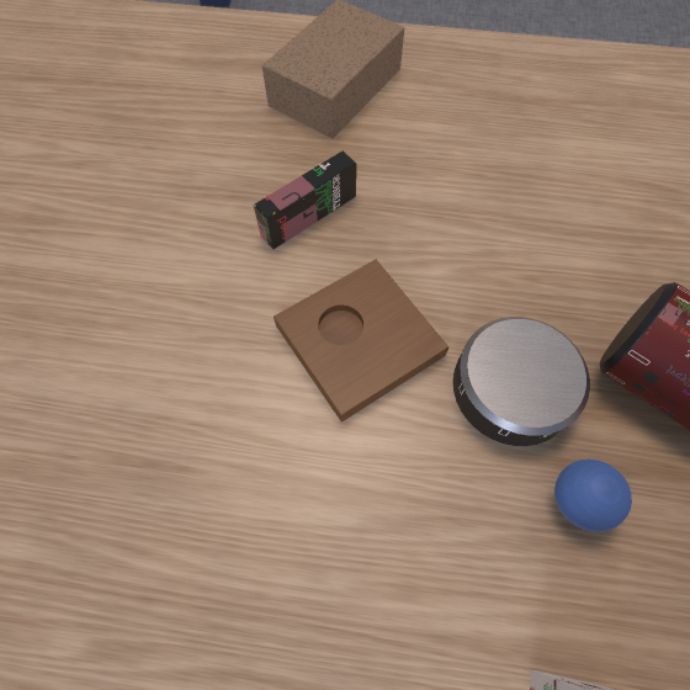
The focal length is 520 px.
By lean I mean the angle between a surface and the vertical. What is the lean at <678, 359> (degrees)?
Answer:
48
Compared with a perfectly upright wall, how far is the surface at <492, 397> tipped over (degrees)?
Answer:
90
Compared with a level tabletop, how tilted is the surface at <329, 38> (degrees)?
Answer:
0
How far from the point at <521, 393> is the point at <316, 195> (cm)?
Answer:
21.5
